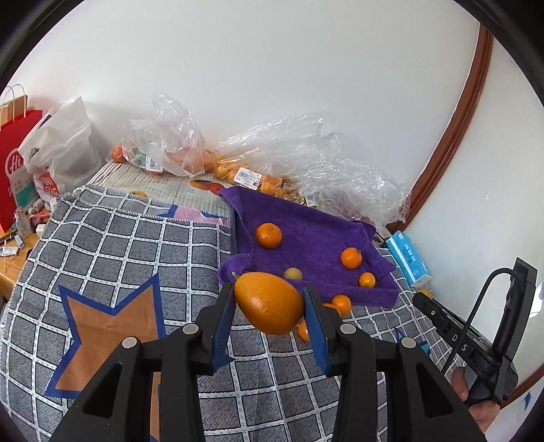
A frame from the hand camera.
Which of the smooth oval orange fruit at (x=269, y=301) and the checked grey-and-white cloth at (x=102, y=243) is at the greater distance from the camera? the checked grey-and-white cloth
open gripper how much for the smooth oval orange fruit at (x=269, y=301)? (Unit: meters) 0.040 m
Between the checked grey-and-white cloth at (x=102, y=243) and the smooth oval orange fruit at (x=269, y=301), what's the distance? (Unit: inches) 9.4 in
